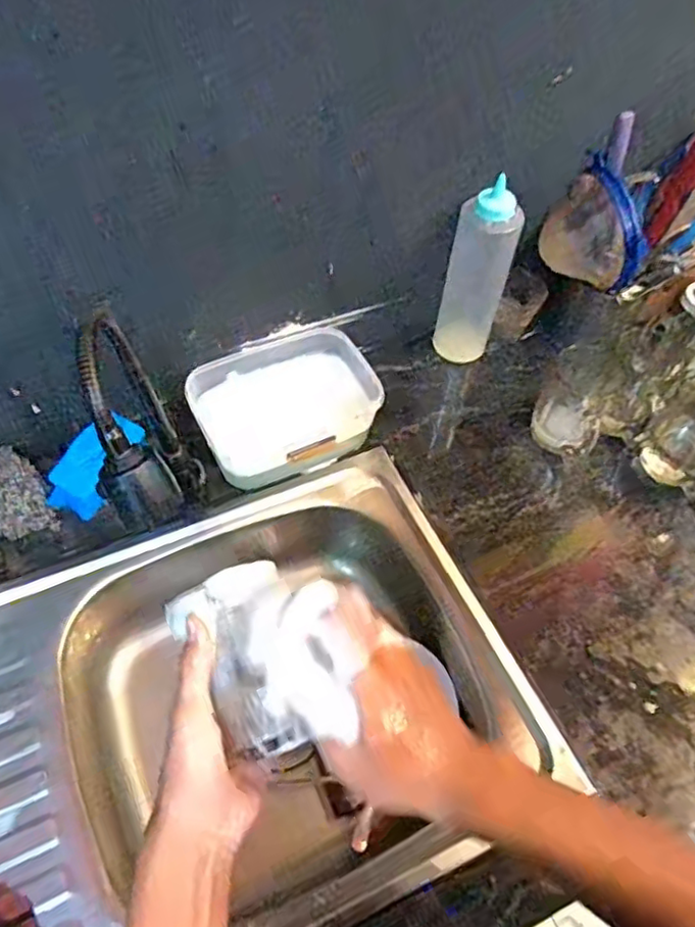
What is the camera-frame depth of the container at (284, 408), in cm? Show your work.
Edge pixels: (204, 438), (376, 373)
Actual size across the line of sight ≈ 20.8 cm
Size in the image = √((376 - 204)² + (438 - 373)²) = 184 px
Focal length ≈ 650 px
Distance = focal length · actual size / size in the image = 650 · 20.8 / 184 = 73.5 cm
